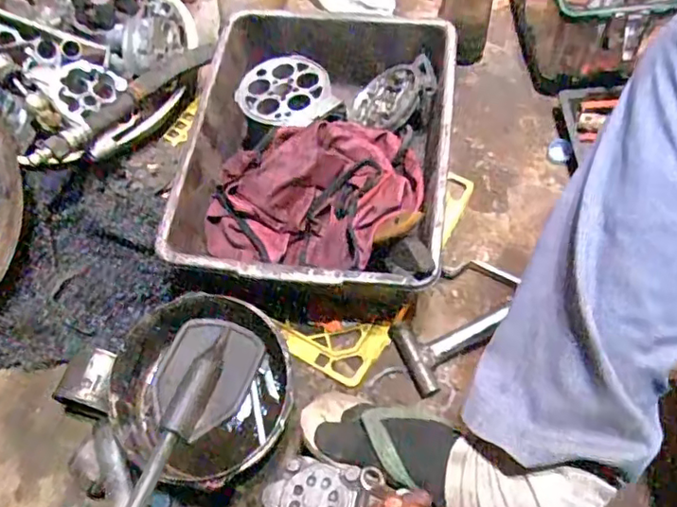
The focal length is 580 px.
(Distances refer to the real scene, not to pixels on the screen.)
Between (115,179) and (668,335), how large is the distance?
702 mm

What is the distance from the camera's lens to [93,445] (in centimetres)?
62.0

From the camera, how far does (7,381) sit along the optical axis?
27.96 inches

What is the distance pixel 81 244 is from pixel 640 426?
67.5 centimetres

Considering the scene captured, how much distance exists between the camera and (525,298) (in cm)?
49.5

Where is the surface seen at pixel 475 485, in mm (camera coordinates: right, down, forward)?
(109, 185, 466)

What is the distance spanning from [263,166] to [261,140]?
0.103 feet

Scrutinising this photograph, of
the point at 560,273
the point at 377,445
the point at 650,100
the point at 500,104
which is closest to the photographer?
the point at 650,100

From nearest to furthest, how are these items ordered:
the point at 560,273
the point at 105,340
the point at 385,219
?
1. the point at 560,273
2. the point at 385,219
3. the point at 105,340

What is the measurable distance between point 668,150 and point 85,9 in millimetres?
811

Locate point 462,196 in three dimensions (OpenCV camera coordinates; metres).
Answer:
(0.164, -0.076, 0.775)

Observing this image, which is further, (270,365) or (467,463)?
(270,365)

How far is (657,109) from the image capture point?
406 millimetres

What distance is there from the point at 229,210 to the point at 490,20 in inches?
21.10

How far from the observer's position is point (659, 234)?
413 millimetres

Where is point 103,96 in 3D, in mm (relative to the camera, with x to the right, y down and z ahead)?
(-328, -220, 815)

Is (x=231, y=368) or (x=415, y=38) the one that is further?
(x=415, y=38)

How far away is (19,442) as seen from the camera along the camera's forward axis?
690mm

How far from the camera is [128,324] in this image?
72.3 cm

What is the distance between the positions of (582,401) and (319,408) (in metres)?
0.26

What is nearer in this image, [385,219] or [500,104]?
[385,219]

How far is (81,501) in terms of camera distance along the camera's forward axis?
2.148ft

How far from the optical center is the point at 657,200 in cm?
41.1
